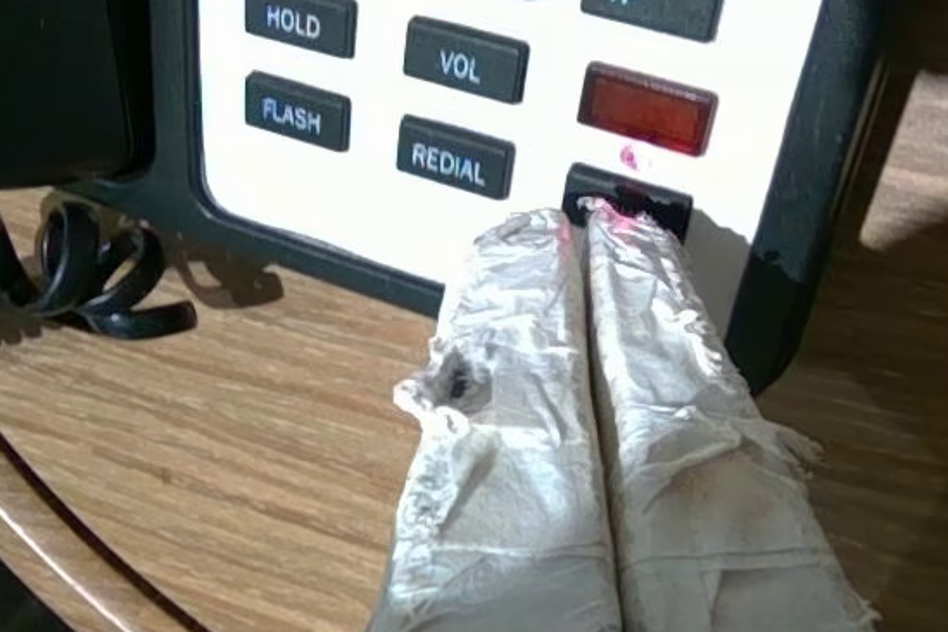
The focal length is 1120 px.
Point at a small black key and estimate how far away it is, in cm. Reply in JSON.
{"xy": [627, 201], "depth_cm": 11.9}
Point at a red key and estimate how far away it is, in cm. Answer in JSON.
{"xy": [648, 107], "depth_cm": 11.3}
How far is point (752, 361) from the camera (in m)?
0.124
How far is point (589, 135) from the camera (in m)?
0.117
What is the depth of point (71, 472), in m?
0.221
